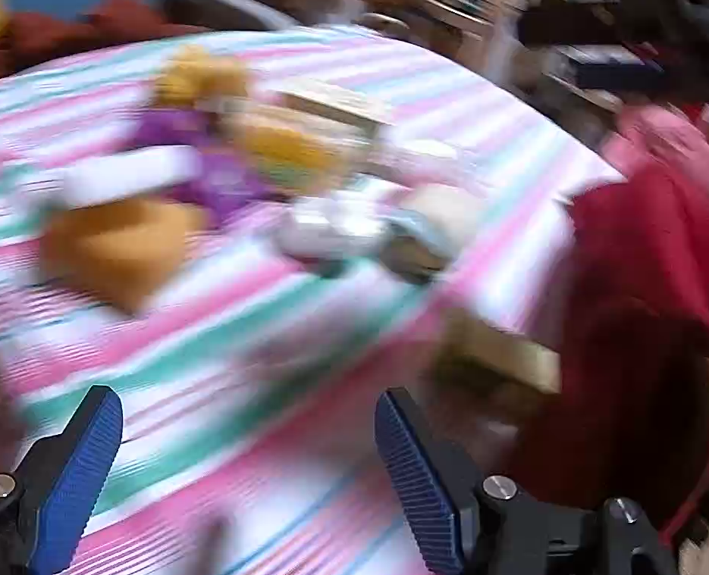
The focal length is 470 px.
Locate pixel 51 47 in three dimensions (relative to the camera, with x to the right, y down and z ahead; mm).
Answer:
(-391, -329, 469)

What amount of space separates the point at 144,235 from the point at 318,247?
10.7cm

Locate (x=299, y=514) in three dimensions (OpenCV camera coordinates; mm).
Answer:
(-19, 95, 177)

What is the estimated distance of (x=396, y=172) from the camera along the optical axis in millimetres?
394

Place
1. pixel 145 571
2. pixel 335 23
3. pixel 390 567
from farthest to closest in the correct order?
pixel 335 23 > pixel 390 567 > pixel 145 571

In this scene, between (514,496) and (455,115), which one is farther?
(455,115)

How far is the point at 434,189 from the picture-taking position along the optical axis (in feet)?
1.071

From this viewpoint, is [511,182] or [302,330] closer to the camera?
[302,330]

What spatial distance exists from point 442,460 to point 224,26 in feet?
3.070

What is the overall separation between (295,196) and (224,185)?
5.6 centimetres

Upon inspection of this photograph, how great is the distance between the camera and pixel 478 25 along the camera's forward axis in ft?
5.272

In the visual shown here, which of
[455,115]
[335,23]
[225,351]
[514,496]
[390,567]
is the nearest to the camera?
[514,496]

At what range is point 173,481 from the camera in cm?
16.6

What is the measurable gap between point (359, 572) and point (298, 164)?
25.2 cm

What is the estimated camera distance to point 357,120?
0.364m

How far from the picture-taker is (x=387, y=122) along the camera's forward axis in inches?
14.33

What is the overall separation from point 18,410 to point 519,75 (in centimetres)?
287.2

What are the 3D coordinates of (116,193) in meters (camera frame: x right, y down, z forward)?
(-0.103, -0.042, 0.182)

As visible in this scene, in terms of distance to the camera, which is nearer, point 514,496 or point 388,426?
point 514,496

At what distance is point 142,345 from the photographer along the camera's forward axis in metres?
0.208

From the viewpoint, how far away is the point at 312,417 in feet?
0.702

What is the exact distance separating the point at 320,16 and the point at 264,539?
1.219 metres

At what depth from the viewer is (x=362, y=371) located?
24.3 centimetres
